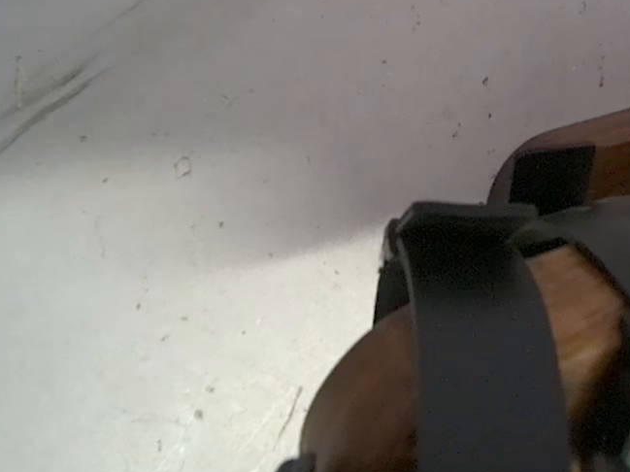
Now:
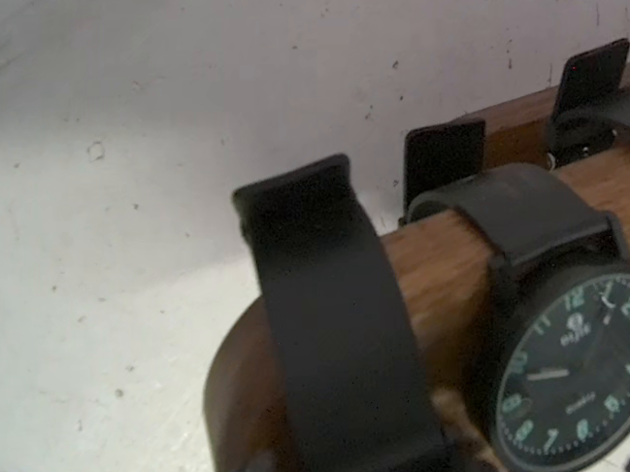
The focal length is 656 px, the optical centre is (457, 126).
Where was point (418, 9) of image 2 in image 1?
[510, 23]
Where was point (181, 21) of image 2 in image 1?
[271, 33]
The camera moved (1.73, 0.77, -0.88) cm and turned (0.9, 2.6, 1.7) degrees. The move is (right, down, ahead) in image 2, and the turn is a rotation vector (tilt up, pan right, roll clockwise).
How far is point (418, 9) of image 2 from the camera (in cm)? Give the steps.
Same point in image 1: (510, 23)
Lens distortion: small, but non-square pixels can throw off triangulation
Depth ~ 19.3 cm
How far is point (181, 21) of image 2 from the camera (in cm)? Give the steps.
Same point in image 1: (271, 33)
Lens distortion: small, but non-square pixels can throw off triangulation
Depth ~ 16.7 cm
